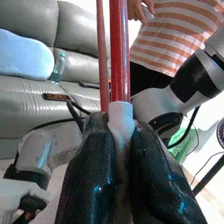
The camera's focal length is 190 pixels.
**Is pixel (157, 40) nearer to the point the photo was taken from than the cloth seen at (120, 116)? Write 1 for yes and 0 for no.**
0

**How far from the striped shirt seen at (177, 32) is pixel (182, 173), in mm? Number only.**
932

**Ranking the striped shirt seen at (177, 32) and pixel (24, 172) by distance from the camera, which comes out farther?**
striped shirt seen at (177, 32)

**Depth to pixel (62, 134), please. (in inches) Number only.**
11.9

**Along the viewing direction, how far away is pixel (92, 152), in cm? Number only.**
6.2

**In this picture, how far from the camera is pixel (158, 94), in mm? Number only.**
283

